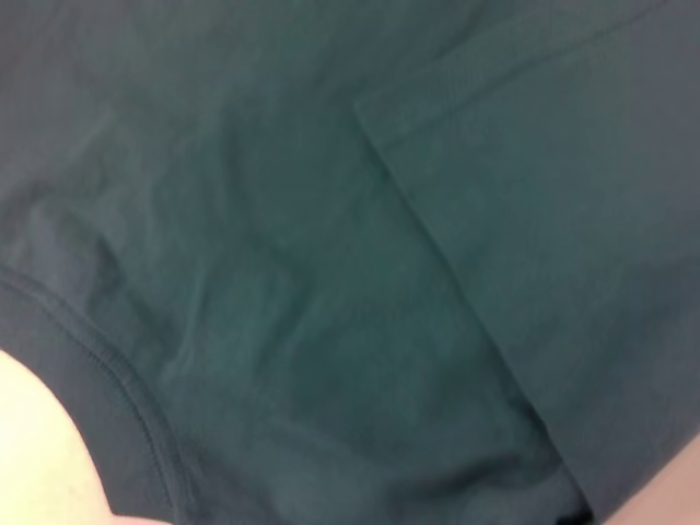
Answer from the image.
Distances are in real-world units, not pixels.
What is the Euclidean distance between point <572, 345> and point <522, 296>? A rough figure will do. Reply in plain English.
=> distance from point <572, 345> to point <522, 296> is roughly 0.02 metres
What is the Euclidean distance between point <150, 132> and point <660, 152>? A rough figure will do. Reply in plain English.
=> distance from point <150, 132> to point <660, 152> is roughly 0.19 metres
What is the Euclidean distance between point <245, 186> and point <290, 278>? A rough figure will do. Reply in plain English.
=> distance from point <245, 186> to point <290, 278> is roughly 0.04 metres
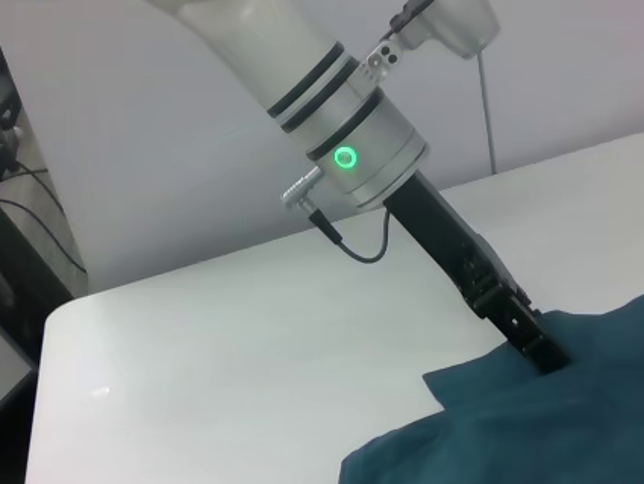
What is the Euclidean distance between point <38, 75> and point <562, 167>? A rough figure will do. Reply in plain English.
=> distance from point <38, 75> to point <562, 167> is roughly 0.47 metres
What is the Euclidean distance between point <2, 84> and point <609, 328>? A rough figure will do. Reply in plain English.
=> distance from point <2, 84> to point <609, 328> is roughly 1.60 metres
What is the Euclidean distance between point <523, 40> and point <515, 339>? A rough figure will do. Reply in plain English.
=> distance from point <523, 40> to point <515, 339> is roughly 0.34 metres
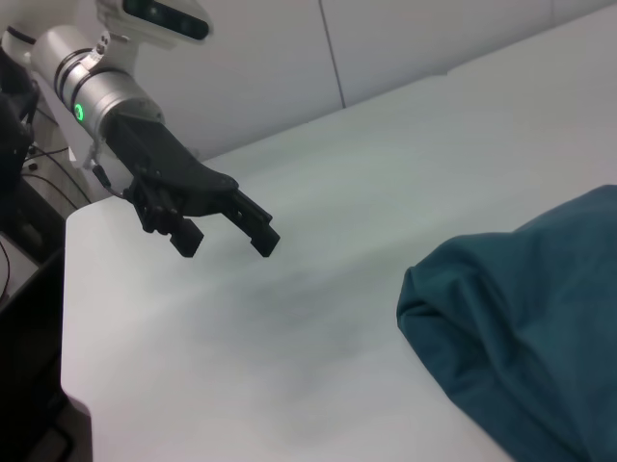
What is the Euclidean distance between point <442, 155> and point <356, 314>? A rough figure will do. Reply in plain English.
=> distance from point <442, 155> to point <356, 314> is roughly 0.28 metres
What is the Euclidean distance between point <222, 434> and point <506, 443>? A rough figure will do. Reply in plain English.
=> distance from point <222, 434> to point <506, 443> is roughly 0.19 metres
What is the Euclidean distance between point <386, 316> and point <50, 219>? A rough figure will do. Reply in plain English.
=> distance from point <386, 316> to point <50, 219> is roughly 1.65 metres
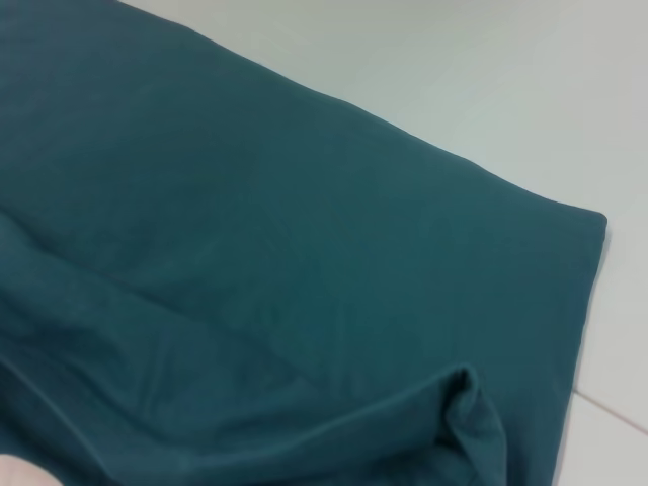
What is the Euclidean distance between point <569, 61> and point <250, 428>? A rough figure will do. Reply in plain English.
=> distance from point <569, 61> to point <250, 428> is roughly 0.49 metres
What is the Euclidean distance between point <148, 146> and point <39, 116>? A rough figure will do. Reply in plain English.
=> distance from point <148, 146> to point <39, 116> is roughly 0.07 metres
What is the Euclidean distance between point <316, 98> and point <296, 106>? A rough figure will do. Reply in plain English.
=> distance from point <316, 98> to point <296, 106> is roughly 0.02 metres
